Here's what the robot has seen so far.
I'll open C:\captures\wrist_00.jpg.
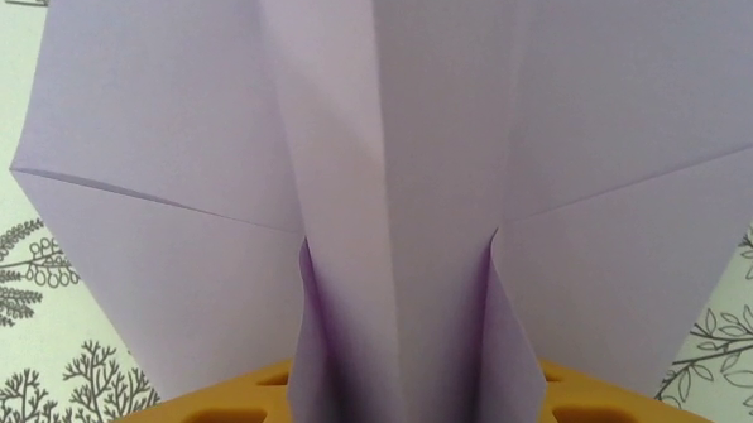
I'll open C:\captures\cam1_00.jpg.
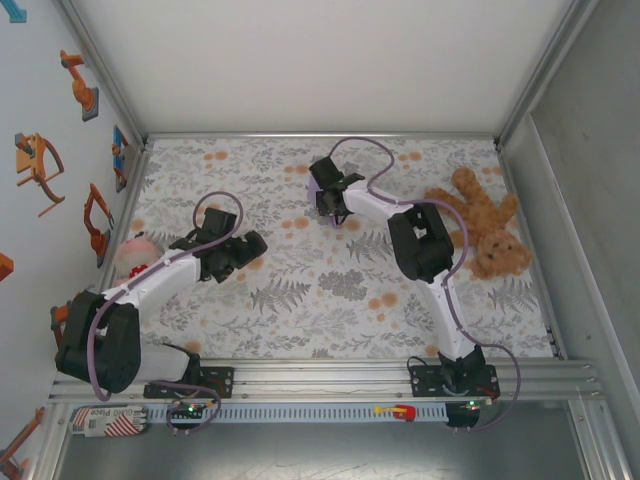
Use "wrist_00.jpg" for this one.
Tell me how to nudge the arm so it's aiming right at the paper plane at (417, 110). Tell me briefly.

That's 0.1 cm to the right and 4.9 cm up.

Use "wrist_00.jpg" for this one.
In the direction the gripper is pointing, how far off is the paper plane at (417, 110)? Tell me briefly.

Around 0.8 cm to go.

